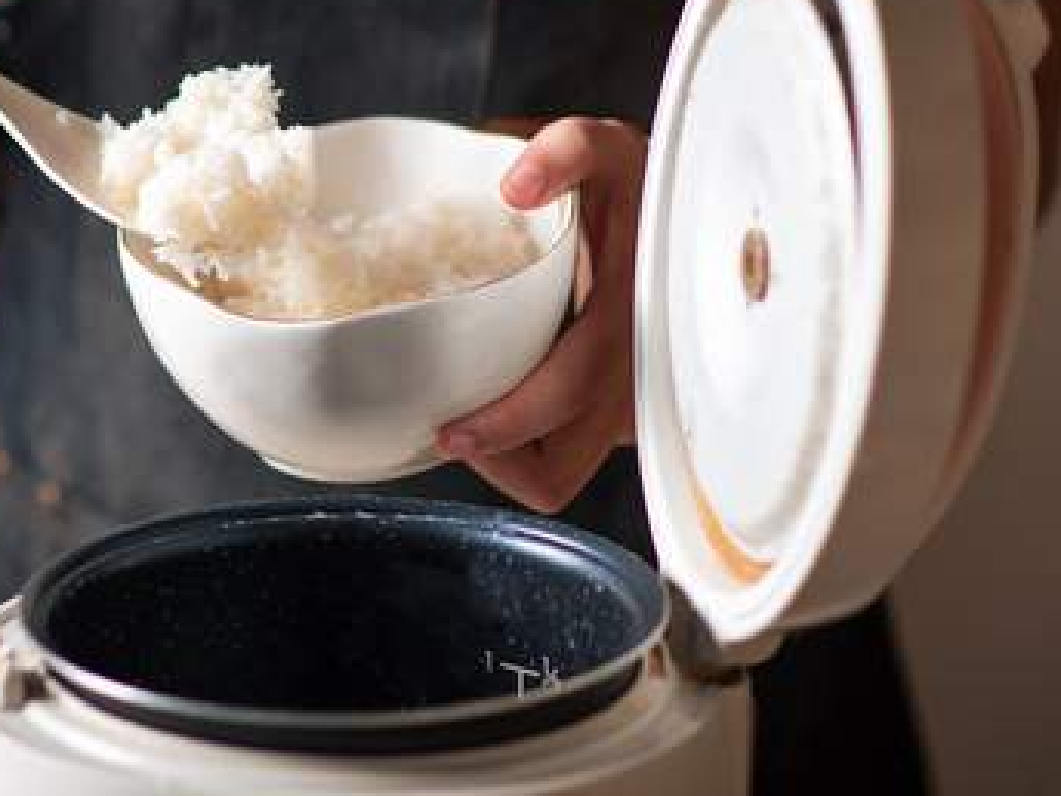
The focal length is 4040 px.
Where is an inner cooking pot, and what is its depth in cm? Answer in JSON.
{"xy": [346, 621], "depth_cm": 122.4}
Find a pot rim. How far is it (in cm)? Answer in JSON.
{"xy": [353, 723], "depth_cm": 103.8}
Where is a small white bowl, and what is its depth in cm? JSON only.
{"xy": [374, 350], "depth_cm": 122.1}
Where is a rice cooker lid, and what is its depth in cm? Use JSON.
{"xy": [828, 254], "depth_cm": 101.2}
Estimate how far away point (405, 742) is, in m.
1.044
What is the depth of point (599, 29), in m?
1.575
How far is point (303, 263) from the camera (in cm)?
126.7
